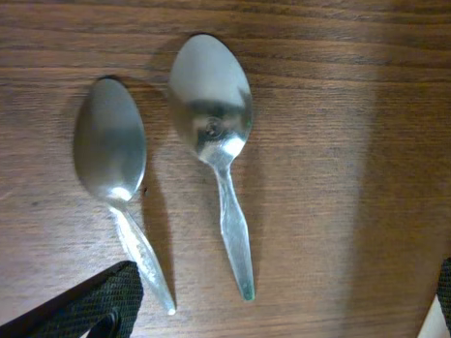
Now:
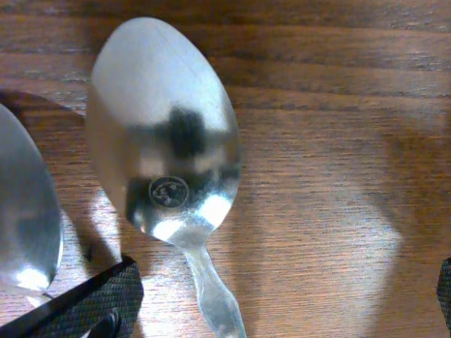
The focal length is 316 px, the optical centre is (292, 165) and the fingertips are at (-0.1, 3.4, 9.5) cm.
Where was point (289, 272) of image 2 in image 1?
[283, 213]
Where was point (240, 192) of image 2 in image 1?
[250, 144]
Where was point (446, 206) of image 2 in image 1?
[388, 160]
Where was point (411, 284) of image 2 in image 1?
[373, 228]
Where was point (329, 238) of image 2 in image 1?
[310, 184]
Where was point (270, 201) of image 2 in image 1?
[269, 153]
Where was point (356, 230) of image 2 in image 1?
[328, 177]
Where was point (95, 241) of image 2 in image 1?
[151, 182]
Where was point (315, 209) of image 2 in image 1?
[298, 160]
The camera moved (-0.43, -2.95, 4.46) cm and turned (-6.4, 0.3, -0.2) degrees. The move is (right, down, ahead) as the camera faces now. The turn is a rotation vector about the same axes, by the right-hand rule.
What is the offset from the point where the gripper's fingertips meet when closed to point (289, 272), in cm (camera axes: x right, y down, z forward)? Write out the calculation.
Match in image 1: (283, 213)
Lens distortion: small
Corrected for the turn = (283, 213) rotated by (6.4, -0.3, 0.2) degrees = (281, 177)
Shift in y = 177 - 272 = -95 px
Pixels from centre = 177 - 165 = 12 px
Depth = (focal length * move down - pixels from centre * move ahead) / shift = (316 * (-2.95) - 12 * 4.46) / (-95) = (-932.2 - 53.52) / (-95) = -985.72 / (-95) = 10.4 cm
Right of the camera = (x - centre x) * depth / focal length = (289 - 292) * 10.4 / 316 = -0.1 cm
Down from the camera = (y - centre y) * depth / focal length = (272 - 165) * 10.4 / 316 = 3.5 cm
From the fingertips = (right, down, depth) - fingertips = (-0.1, 3.5, 10.4) - (-0.1, 3.4, 9.5) = (0.0, 0.1, 0.9) cm
Between the fingers? maybe
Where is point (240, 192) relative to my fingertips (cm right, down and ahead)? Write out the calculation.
Match in image 1: (250, 144)
Lens distortion: small
Corrected for the turn = (250, 144) rotated by (6.4, -0.3, 0.2) degrees = (248, 108)
Shift in y = 108 - 192 = -84 px
Pixels from centre = 108 - 165 = -57 px
Depth = (focal length * move down - pixels from centre * move ahead) / shift = (316 * (-2.95) - (-57) * 4.46) / (-84) = (-932.2 - (-254.22)) / (-84) = -677.98 / (-84) = 8.1 cm
Right of the camera = (x - centre x) * depth / focal length = (240 - 292) * 8.1 / 316 = -1.3 cm
Down from the camera = (y - centre y) * depth / focal length = (192 - 165) * 8.1 / 316 = 0.7 cm
From the fingertips = (right, down, depth) - fingertips = (-1.3, 0.7, 8.1) - (-0.1, 3.4, 9.5) = (-1.2, -2.7, -1.4) cm
Between the fingers? no
